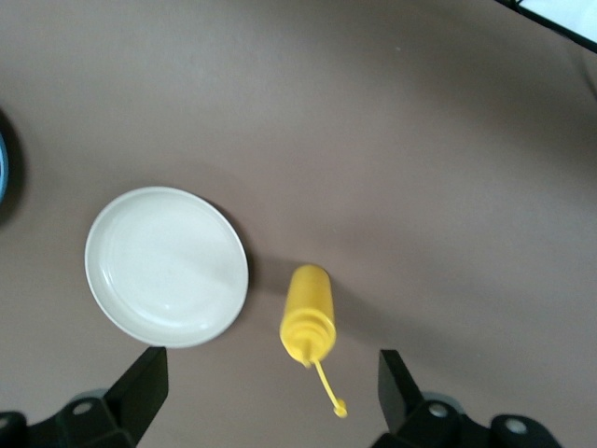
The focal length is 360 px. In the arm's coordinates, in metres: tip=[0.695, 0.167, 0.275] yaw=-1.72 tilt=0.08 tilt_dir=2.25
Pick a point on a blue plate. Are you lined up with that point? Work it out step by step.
Blue plate: pixel (3, 148)
Going straight down, the gripper lands at: (301, 235)
Offset right in the picture ≈ -0.347 m
Offset up in the picture ≈ 0.108 m
Picture right, in the arm's axes = (cos(yaw), sin(yaw)) = (cos(-1.72), sin(-1.72)) = (-0.149, -0.989)
Picture up, in the arm's axes = (-sin(yaw), cos(yaw)) = (0.989, -0.149)
Move = offset right · picture right + offset up · picture up = -0.347 · (-0.149, -0.989) + 0.108 · (0.989, -0.149) = (0.159, 0.327) m
Goal = tip + move = (0.695, 0.167) + (0.159, 0.327) = (0.854, 0.494) m
Distance to move = √(0.159² + 0.327²) = 0.364 m
Lined up (within 0.02 m)? 0.364 ≥ 0.02, so no
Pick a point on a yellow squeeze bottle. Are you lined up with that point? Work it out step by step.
Yellow squeeze bottle: pixel (308, 329)
Going straight down, the gripper lands at: (301, 235)
Offset right in the picture ≈ 0.011 m
Offset up in the picture ≈ -0.049 m
Picture right, in the arm's axes = (cos(yaw), sin(yaw)) = (cos(-1.72), sin(-1.72)) = (-0.149, -0.989)
Picture up, in the arm's axes = (-sin(yaw), cos(yaw)) = (0.989, -0.149)
Move = offset right · picture right + offset up · picture up = 0.011 · (-0.149, -0.989) + (-0.049) · (0.989, -0.149) = (-0.050, -0.004) m
Goal = tip + move = (0.695, 0.167) + (-0.050, -0.004) = (0.645, 0.163) m
Distance to move = √((-0.050)² + (-0.004)²) = 0.050 m
Lined up (within 0.02 m)? 0.050 ≥ 0.02, so no
